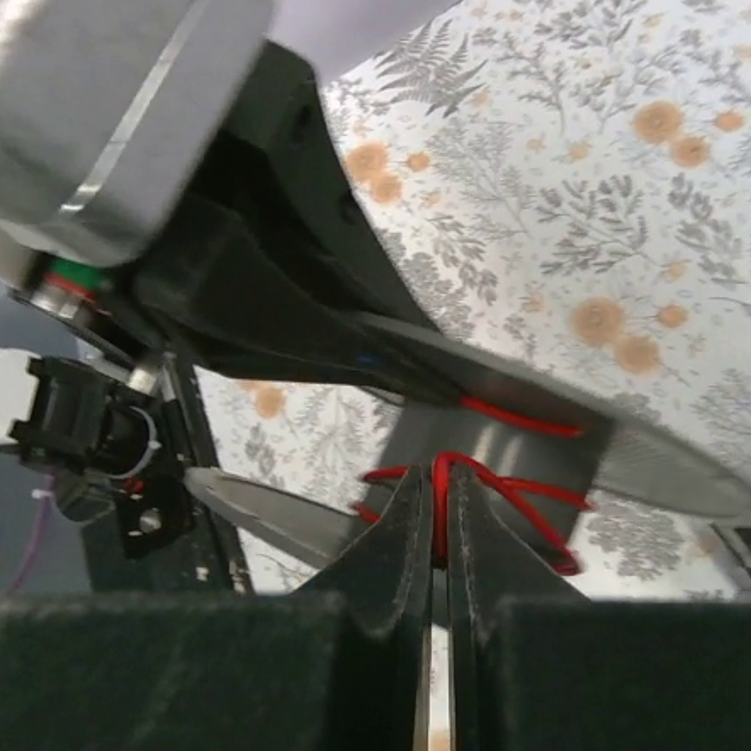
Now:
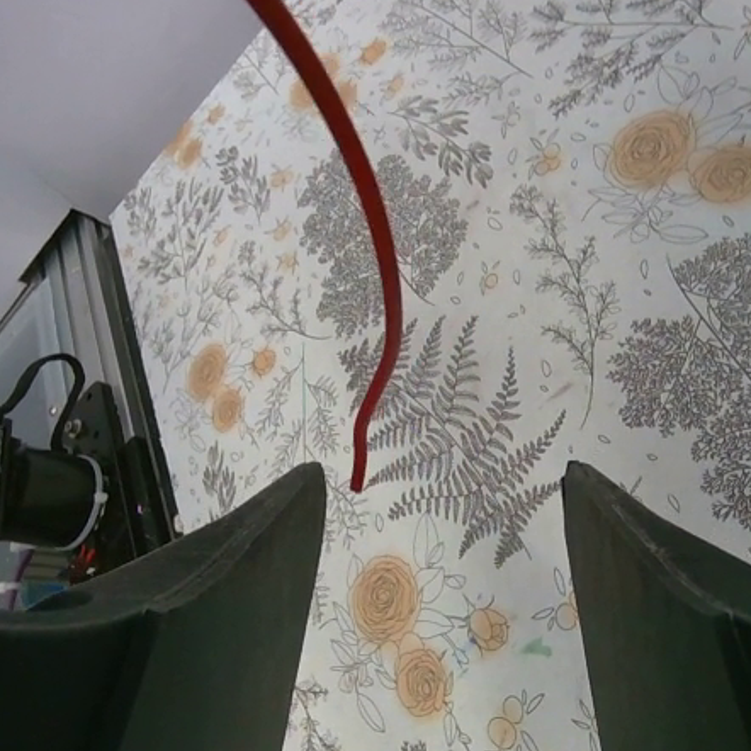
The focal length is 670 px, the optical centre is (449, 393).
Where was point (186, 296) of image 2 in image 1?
hidden
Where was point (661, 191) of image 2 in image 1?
[597, 350]
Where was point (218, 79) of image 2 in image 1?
hidden
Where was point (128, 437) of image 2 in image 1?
[170, 398]
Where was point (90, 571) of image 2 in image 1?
[135, 497]
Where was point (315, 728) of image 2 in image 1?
hidden
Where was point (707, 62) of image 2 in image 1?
[638, 279]
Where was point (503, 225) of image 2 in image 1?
[498, 336]
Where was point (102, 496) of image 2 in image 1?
[155, 444]
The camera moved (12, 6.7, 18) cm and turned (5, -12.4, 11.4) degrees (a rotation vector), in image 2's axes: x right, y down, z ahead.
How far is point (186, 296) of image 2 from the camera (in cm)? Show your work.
Match in image 1: hidden, so can't triangulate
Depth ≈ 48.6 cm
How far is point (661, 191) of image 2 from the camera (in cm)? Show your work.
Match in image 1: (597, 350)
Lens distortion: small
Without the rotation = (597, 350) rotated by (-5, 12.4, -11.4) degrees = (751, 362)
Disparity in y = 362 - 191 = 171 px
Pixels from centre = 362 - 393 = -31 px
Depth = (focal length · move down - pixels from centre · move ahead) / disparity = (670 · 6.7 - (-31) · 18) / 171 = (4489 - (-558)) / 171 = 5047 / 171 = 29.5 cm
